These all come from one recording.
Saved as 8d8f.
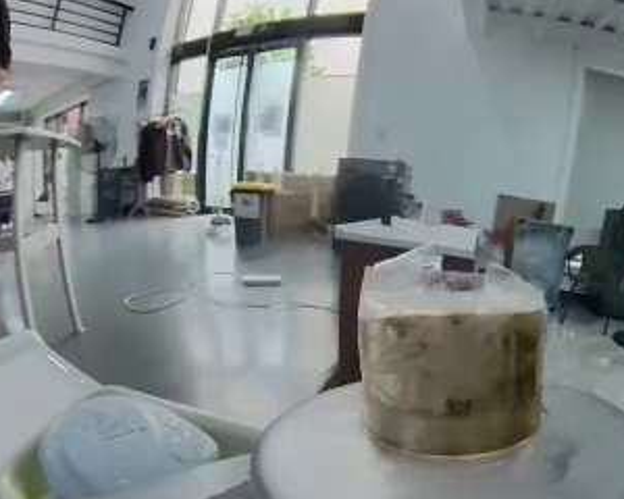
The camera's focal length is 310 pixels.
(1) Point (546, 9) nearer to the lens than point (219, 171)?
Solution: Yes
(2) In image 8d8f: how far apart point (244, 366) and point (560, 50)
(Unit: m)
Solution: 3.71 metres
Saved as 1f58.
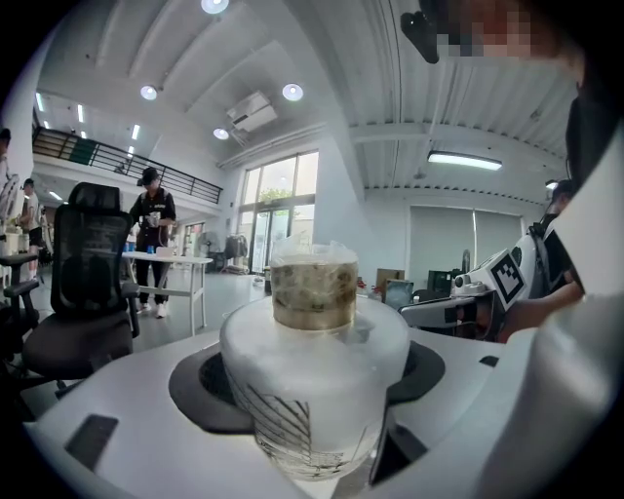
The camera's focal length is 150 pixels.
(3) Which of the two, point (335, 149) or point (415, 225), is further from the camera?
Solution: Point (335, 149)
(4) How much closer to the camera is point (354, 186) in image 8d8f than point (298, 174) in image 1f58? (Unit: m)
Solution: 1.94 metres
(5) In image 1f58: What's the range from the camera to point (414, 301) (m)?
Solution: 2.43 metres
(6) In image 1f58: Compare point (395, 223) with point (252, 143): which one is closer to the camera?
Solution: Point (395, 223)
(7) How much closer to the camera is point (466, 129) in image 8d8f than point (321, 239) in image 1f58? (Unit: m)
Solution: 0.93 metres
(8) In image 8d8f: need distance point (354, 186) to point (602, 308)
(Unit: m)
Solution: 2.55 metres
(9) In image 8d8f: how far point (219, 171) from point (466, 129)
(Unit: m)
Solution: 3.55 metres
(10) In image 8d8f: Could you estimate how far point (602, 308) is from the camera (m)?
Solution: 1.99 metres
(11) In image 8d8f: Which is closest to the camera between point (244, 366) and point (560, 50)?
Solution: Point (244, 366)
